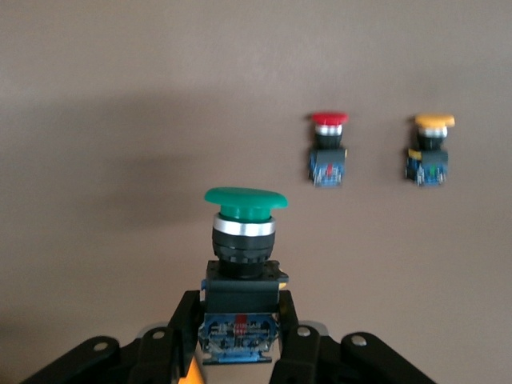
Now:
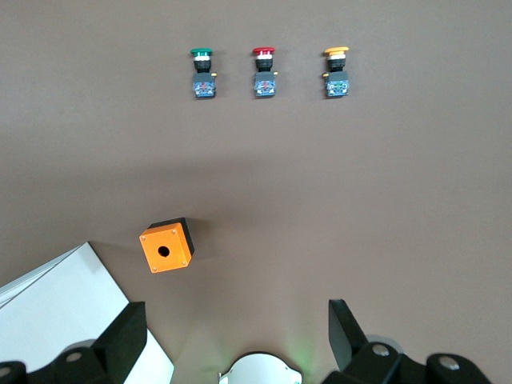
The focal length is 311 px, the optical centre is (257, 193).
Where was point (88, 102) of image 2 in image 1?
[28, 188]
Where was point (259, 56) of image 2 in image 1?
[323, 127]
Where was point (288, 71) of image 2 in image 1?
[358, 144]
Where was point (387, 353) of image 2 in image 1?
on the gripper
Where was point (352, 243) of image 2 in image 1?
[410, 350]
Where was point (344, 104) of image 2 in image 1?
[427, 187]
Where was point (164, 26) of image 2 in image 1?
[163, 67]
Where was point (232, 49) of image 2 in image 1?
[276, 108]
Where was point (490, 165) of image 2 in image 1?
out of view
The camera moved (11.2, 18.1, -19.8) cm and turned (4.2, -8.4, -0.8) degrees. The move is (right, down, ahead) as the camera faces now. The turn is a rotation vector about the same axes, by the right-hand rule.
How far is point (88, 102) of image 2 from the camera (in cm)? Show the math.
Same point in image 1: (28, 188)
Lens distortion: small
Corrected for the turn = (28, 188) rotated by (-4.2, 8.4, 0.8) degrees = (92, 208)
Parallax in y = 208 - 102 = 106 px
Pixels from centre = 208 - 193 = 15 px
Depth = (focal length × move down - pixels from centre × move ahead) / parallax = (311 × 18.1 - 15 × (-19.8)) / 106 = (5629.1 - (-297)) / 106 = 5926.1 / 106 = 55.9 cm
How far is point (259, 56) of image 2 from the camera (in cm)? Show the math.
Same point in image 1: (323, 127)
Lens distortion: small
Corrected for the turn = (323, 127) rotated by (-4.2, 8.4, 0.8) degrees = (372, 149)
Parallax in x = 372 - 259 = 113 px
Pixels from centre = 372 - 257 = 115 px
Depth = (focal length × move right - pixels from centre × move ahead) / parallax = (311 × 11.2 - 115 × (-19.8)) / 113 = (3483.2 - (-2277)) / 113 = 5760.2 / 113 = 51.0 cm
